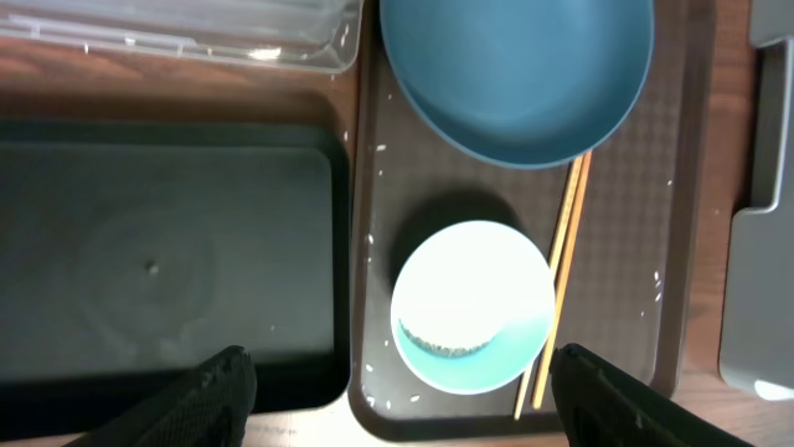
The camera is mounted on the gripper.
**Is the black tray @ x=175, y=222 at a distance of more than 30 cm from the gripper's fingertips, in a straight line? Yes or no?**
no

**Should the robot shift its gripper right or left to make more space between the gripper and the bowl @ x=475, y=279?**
left

